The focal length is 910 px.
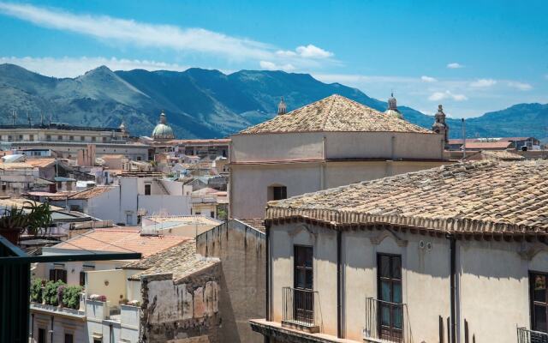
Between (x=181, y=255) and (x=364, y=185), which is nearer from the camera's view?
(x=364, y=185)

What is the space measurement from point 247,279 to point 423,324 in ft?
27.0

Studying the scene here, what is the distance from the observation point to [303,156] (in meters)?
25.6

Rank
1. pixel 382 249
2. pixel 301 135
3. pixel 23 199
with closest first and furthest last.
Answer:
pixel 382 249 → pixel 301 135 → pixel 23 199

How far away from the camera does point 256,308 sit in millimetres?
23719

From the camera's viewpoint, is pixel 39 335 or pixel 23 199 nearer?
pixel 39 335

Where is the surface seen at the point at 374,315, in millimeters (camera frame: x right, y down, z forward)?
(1913, 2728, 17266)

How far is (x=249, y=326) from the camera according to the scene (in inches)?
941

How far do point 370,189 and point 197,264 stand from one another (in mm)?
6567

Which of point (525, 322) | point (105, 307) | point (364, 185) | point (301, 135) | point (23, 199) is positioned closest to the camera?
point (525, 322)

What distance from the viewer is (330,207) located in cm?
1898

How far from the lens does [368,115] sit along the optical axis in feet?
89.4

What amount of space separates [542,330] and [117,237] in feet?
85.8

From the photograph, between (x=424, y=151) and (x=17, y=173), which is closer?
(x=424, y=151)

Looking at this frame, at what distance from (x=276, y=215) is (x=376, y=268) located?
3528 millimetres

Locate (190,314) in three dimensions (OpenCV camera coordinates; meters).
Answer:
(-2.21, 3.78, 24.06)

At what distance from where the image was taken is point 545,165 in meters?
18.0

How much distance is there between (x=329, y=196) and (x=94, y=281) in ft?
44.3

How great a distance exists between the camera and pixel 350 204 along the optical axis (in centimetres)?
1884

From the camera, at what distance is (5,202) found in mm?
43656

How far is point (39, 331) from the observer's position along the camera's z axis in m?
33.5

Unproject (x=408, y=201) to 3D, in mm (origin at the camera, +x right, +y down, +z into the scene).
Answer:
(2627, 592, 17688)

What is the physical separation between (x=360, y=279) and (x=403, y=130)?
953 centimetres
